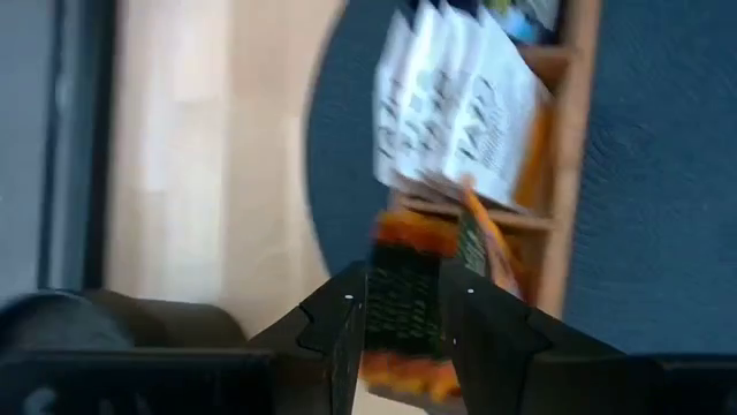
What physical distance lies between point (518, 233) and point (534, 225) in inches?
0.44

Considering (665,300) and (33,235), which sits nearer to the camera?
(665,300)

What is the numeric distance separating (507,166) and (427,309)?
7.8 cm

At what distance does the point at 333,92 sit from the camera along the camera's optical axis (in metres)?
0.244

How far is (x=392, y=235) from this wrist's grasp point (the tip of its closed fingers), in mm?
35

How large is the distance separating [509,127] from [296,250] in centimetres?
14.6

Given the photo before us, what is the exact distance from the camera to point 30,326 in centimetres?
17.3

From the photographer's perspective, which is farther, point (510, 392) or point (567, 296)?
point (567, 296)

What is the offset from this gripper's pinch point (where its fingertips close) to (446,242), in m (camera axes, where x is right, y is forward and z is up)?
(0.018, 0.032, 0.007)

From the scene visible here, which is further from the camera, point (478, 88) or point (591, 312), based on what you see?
point (591, 312)

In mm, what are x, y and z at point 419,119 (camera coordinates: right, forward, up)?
(18, 144, 36)

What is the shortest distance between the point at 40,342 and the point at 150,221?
0.112 m

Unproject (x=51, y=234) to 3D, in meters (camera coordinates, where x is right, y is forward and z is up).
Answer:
(-0.249, 0.287, -0.018)

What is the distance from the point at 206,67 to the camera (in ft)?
0.889

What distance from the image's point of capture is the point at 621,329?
190 mm

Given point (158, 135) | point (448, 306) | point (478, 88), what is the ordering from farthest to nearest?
point (158, 135) → point (478, 88) → point (448, 306)

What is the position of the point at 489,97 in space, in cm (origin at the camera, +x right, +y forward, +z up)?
(4.9, 15.5, 4.7)

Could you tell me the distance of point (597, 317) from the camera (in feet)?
0.633

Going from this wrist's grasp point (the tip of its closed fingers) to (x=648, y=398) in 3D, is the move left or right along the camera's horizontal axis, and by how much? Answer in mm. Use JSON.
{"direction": "right", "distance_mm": 18}

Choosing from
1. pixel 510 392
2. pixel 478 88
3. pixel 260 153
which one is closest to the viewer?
pixel 510 392

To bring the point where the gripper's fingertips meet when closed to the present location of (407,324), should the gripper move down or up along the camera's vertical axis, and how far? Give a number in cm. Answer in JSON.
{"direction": "down", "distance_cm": 2.3}

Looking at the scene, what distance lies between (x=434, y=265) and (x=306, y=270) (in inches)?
4.62

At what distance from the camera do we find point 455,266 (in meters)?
0.099

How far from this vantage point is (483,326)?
0.250ft

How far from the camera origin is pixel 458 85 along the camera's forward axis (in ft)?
0.473

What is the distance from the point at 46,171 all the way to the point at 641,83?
418 mm

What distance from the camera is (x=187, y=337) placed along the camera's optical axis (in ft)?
0.606
